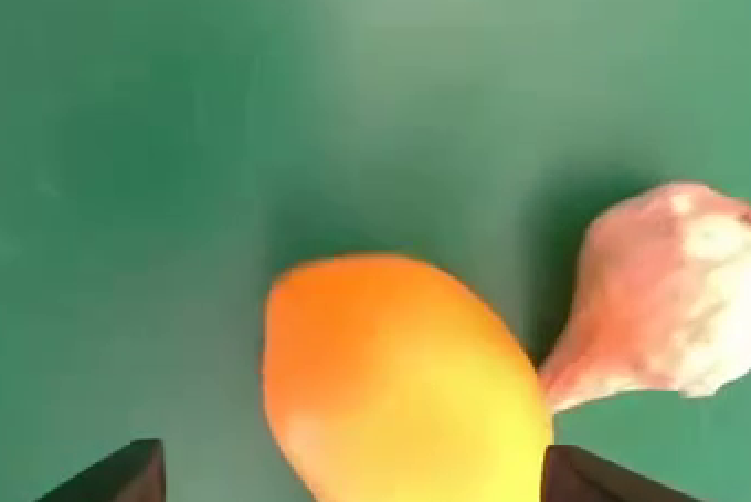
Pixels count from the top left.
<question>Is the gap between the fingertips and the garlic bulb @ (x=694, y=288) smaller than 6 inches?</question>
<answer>Yes</answer>
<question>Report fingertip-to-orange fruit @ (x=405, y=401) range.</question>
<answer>0.6 inches</answer>
